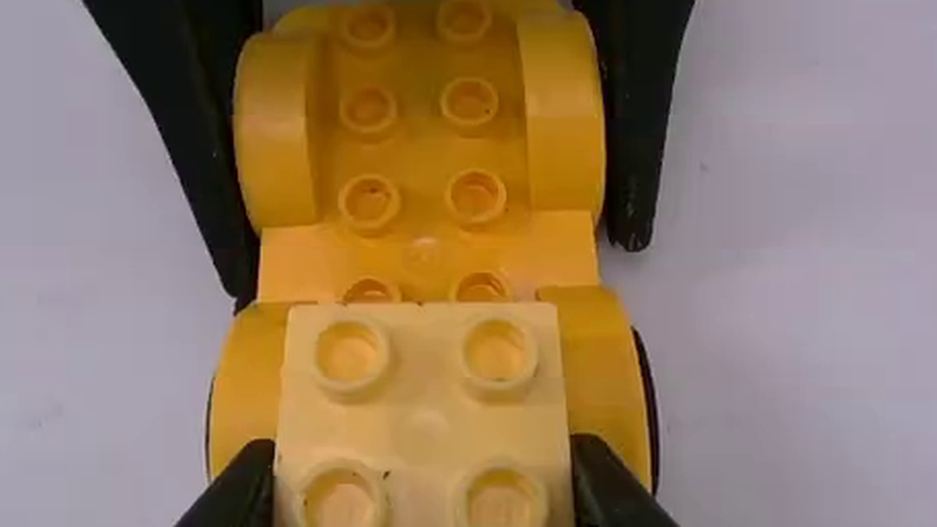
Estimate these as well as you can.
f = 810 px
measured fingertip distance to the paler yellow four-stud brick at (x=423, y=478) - 0.4 inches.
